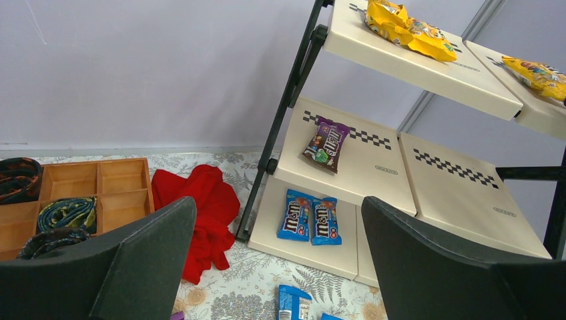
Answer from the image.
Q: lateral offset of the yellow candy bag @ (537,75) from the end effector's fingertips. Roughly is fine.
Right by 34 cm.
Teleop check — nudging the hand 50 cm forward, would it still be short of the yellow candy bag @ (537,75)?
No.
